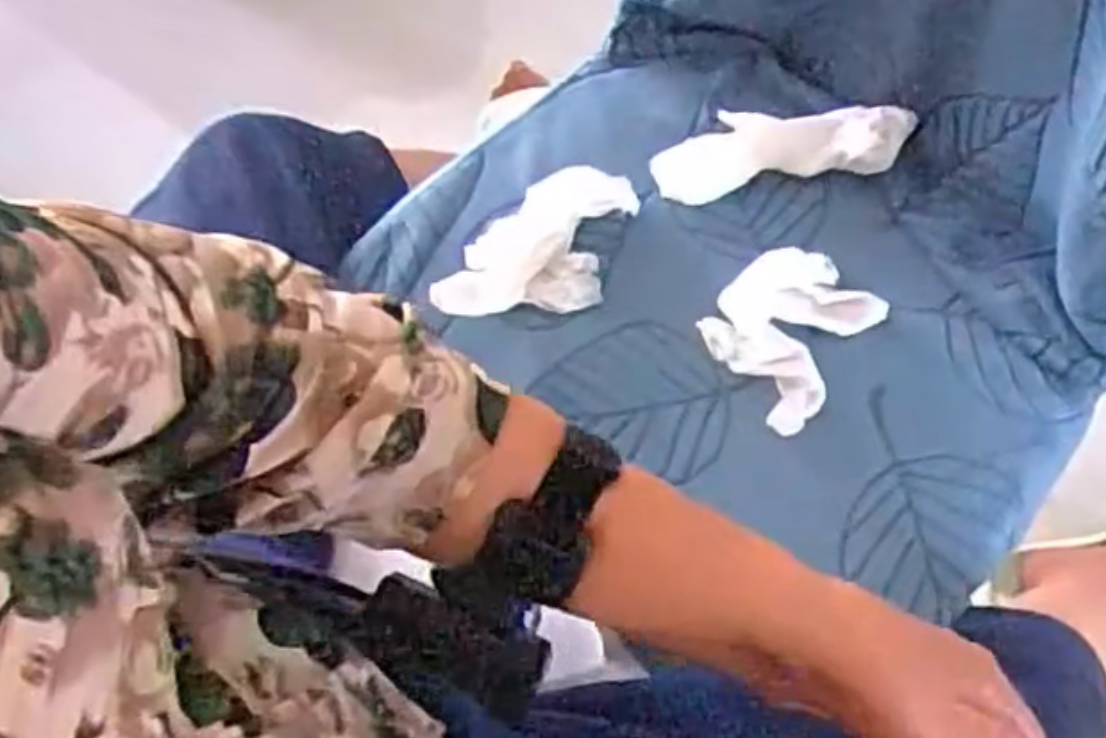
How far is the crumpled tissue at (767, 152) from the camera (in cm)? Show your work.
Opposite edges: (649, 169), (917, 123)
Actual size: about 17.1 cm
Apparent size = sqrt((917 - 649)^2 + (169 - 123)^2) = 272 px
Focal length: about 1080 px
Depth = focal length * actual size / apparent size = 1080 * 17.1 / 272 = 67.9 cm
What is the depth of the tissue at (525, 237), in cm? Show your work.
Opposite edges: (471, 318), (627, 179)
Actual size: about 12.5 cm
Apparent size = sqrt((627 - 471)^2 + (318 - 179)^2) = 209 px
Depth = focal length * actual size / apparent size = 1080 * 12.5 / 209 = 64.6 cm
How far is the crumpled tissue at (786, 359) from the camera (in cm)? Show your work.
Opposite edges: (871, 293), (768, 429)
Actual size: about 9.8 cm
Apparent size = sqrt((871 - 768)^2 + (429 - 293)^2) = 171 px
Depth = focal length * actual size / apparent size = 1080 * 9.8 / 171 = 61.9 cm
